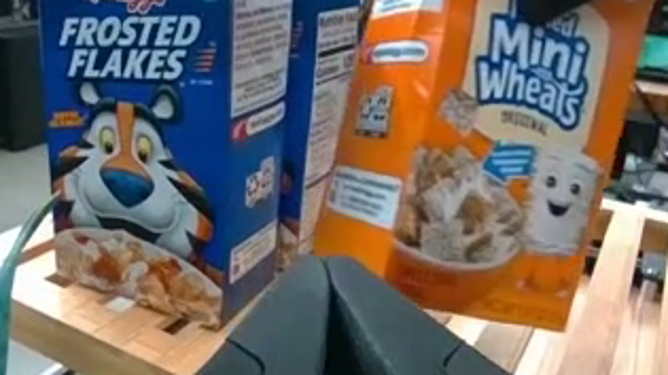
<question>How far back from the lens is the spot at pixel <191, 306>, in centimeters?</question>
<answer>It's about 22.8 cm away.</answer>
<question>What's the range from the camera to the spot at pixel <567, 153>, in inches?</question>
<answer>The depth is 8.0 in.</answer>
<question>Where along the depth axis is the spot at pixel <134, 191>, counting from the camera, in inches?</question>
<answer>The spot at pixel <134, 191> sits about 8.7 in away.</answer>
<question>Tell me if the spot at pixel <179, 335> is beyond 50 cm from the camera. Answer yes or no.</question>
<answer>no</answer>
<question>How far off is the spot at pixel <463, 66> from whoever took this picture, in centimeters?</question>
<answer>Close to 19.2 cm.</answer>
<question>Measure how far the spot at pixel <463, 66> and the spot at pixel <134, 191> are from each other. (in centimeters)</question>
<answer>I get 11.0 cm.</answer>
